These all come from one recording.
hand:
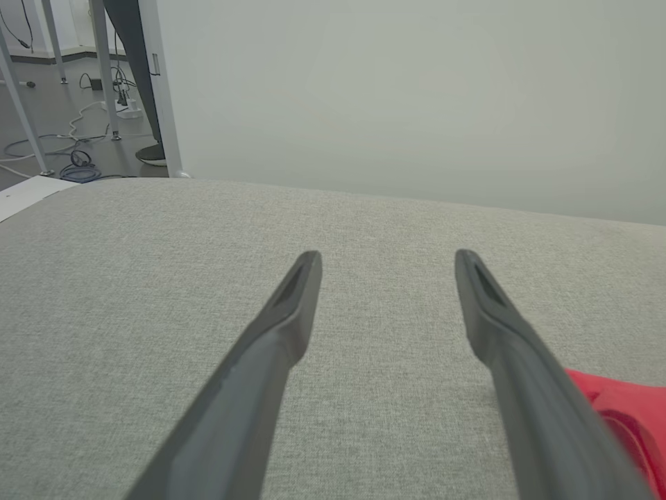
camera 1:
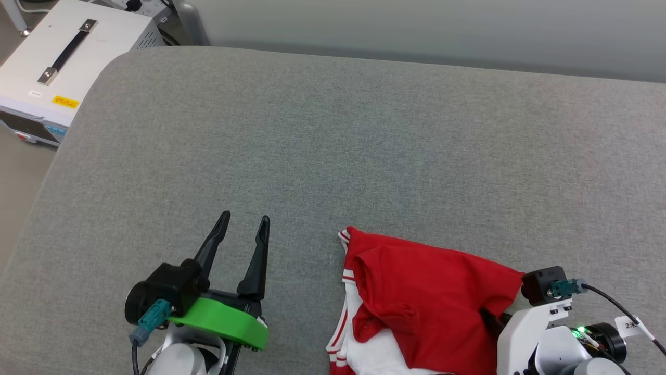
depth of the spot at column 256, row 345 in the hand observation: 7.4 centimetres
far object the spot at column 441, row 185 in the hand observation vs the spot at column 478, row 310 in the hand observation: the spot at column 441, row 185 in the hand observation
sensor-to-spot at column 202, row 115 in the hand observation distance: 63.9 centimetres
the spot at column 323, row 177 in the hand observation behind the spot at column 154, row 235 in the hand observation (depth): 35.2 centimetres
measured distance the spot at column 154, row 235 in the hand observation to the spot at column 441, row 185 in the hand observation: 52.3 centimetres
